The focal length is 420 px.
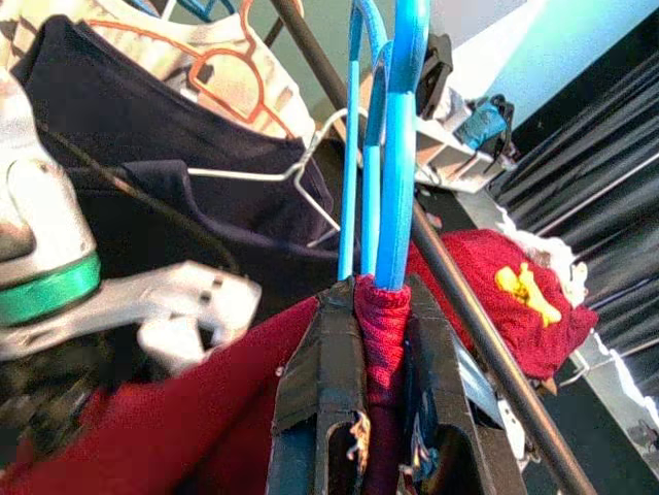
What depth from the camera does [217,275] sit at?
24.7 cm

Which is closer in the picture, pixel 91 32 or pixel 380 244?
pixel 380 244

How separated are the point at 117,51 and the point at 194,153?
0.13 metres

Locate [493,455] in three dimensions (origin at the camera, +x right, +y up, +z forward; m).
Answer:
(0.025, -0.032, 0.063)

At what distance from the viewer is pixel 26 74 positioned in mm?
441

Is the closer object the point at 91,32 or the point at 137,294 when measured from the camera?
the point at 137,294

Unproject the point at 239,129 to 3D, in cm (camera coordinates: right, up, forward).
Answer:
(-10.5, 13.1, 48.1)

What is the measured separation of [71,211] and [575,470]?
0.36 meters

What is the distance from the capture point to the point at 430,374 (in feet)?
0.22

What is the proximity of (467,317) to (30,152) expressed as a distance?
30.9cm

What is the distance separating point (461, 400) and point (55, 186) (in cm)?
25.2

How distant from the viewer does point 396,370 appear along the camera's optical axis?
76mm

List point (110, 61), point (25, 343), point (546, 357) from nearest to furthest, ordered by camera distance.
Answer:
point (25, 343) → point (110, 61) → point (546, 357)

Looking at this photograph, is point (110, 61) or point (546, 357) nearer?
point (110, 61)

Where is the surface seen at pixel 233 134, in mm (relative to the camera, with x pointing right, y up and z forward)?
(-113, 126, 484)

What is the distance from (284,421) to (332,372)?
0.035 ft

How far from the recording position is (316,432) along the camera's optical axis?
0.06m

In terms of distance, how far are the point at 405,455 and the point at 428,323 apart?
0.91 inches

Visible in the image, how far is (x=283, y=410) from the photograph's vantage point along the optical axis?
0.216 feet

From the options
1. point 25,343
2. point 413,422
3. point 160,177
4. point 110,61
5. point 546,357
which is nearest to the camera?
point 413,422

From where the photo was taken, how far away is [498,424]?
6.7 cm

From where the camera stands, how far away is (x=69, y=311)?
236 mm

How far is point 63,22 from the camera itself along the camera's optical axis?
0.41 metres
